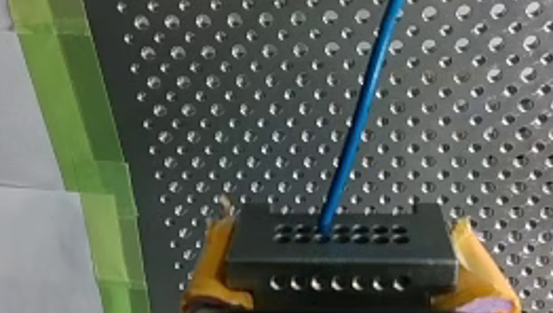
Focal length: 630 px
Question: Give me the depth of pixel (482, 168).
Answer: 41.3 cm

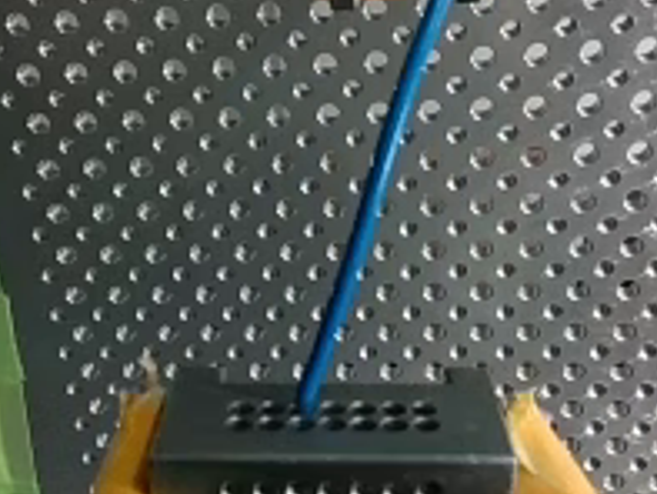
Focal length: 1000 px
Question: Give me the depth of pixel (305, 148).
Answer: 40.6 cm

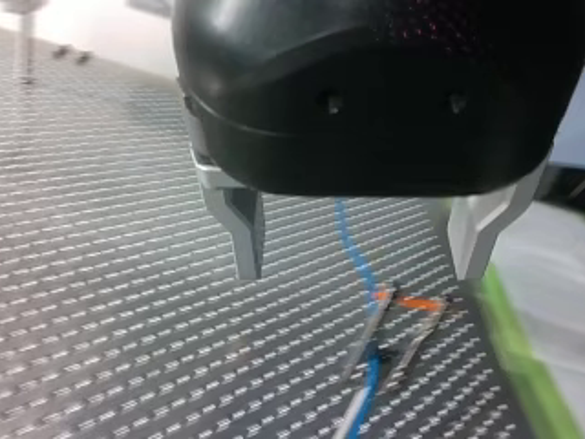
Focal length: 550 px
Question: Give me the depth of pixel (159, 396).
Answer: 36.2 cm

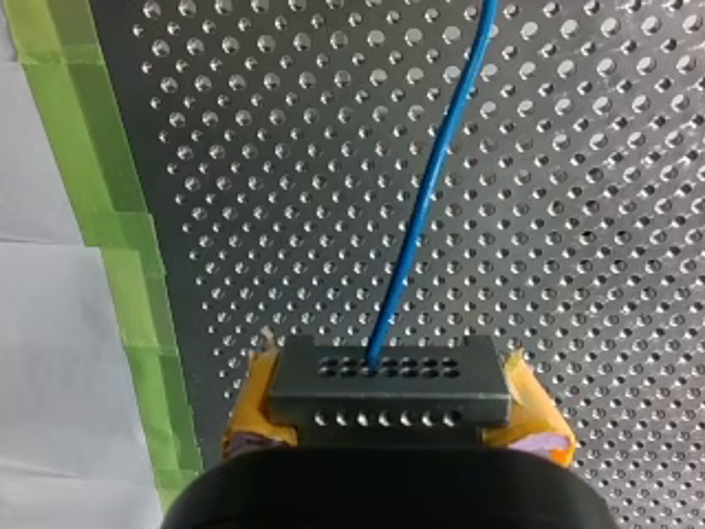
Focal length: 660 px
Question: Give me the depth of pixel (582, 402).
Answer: 46.2 cm

